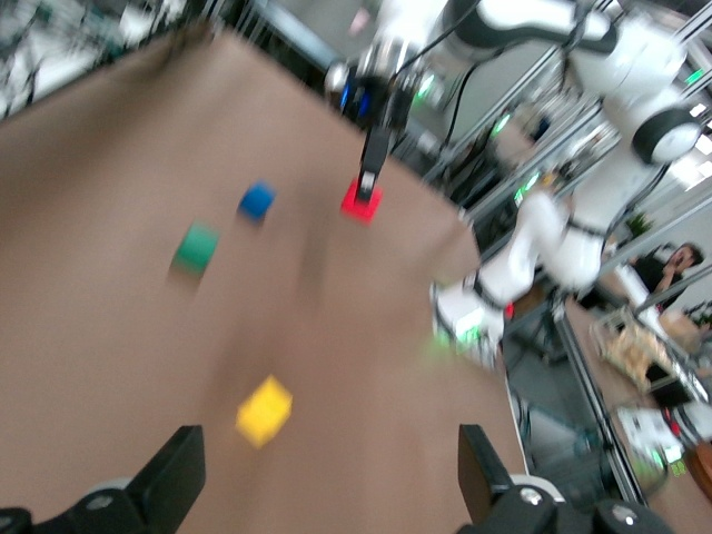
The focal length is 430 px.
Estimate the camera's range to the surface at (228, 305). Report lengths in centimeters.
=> 74.0cm
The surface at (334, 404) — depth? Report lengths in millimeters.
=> 757mm
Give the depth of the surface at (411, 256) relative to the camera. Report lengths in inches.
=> 50.2in
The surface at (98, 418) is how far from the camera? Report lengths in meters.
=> 0.514m
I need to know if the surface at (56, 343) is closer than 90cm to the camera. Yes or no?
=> Yes
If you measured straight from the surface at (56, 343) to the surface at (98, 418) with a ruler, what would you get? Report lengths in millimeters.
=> 110mm
